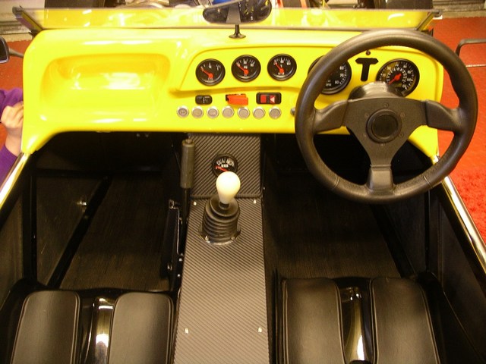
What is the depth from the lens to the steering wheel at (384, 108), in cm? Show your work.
Edge pixels: (294, 115), (477, 115)
True size parallel to the image plane ≈ 33.6 cm
Size in pixels = 477 - 294 = 183 px
Focal length ≈ 520 px
Depth = focal length * true size / size in pixels = 520 * 33.6 / 183 = 95.5 cm
